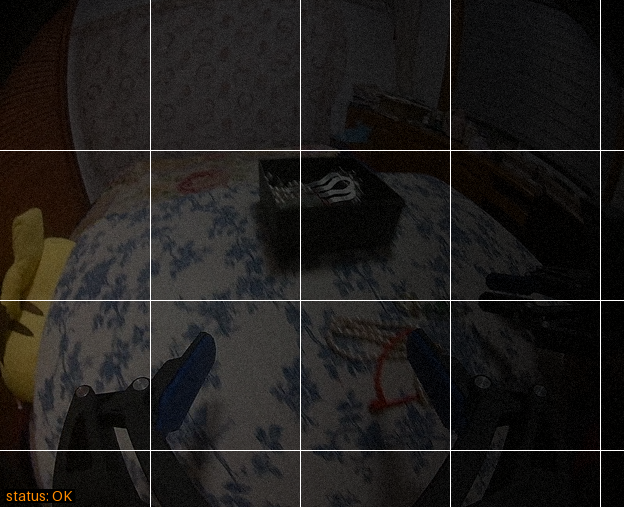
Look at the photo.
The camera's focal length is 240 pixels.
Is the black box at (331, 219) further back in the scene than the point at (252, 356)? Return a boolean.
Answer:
true
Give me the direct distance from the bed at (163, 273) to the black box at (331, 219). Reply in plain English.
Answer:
Between the bed at (163, 273) and the black box at (331, 219), the distance is 166 millimetres.
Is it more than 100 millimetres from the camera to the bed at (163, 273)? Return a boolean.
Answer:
true
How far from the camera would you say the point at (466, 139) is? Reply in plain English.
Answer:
The depth of the point at (466, 139) is 1221 millimetres.
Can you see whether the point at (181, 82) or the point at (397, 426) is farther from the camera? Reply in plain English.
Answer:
When the point at (181, 82) and the point at (397, 426) are compared by camera distance, the farther is the point at (181, 82).
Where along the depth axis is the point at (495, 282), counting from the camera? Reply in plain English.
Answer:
From the lens, the point at (495, 282) is about 188 millimetres away.
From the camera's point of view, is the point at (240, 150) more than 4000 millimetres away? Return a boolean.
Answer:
false
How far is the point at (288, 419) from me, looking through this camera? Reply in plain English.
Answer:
The camera sees the point at (288, 419) at a depth of 126 millimetres.
